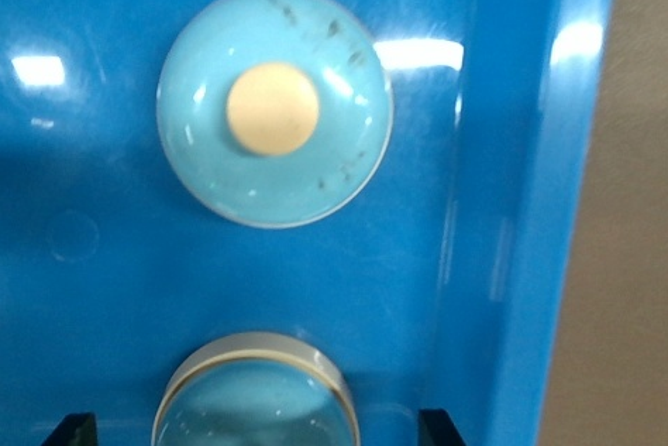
Q: In image space from the wrist cam, does the gripper go up or down toward the blue tray at (x=34, y=270)? Tell me briefly.
A: Up, in the image.
Q: How far forward, along the gripper's axis, is the blue tray at (x=34, y=270) from the tips of the jaws? Tell me briefly.
A: Estimated 0.4 in.
Q: How far left or right should I steer the arm to line up with the blue tray at (x=34, y=270)? Tell me briefly.
A: 2.7 in to the left to line up with the blue tray at (x=34, y=270).
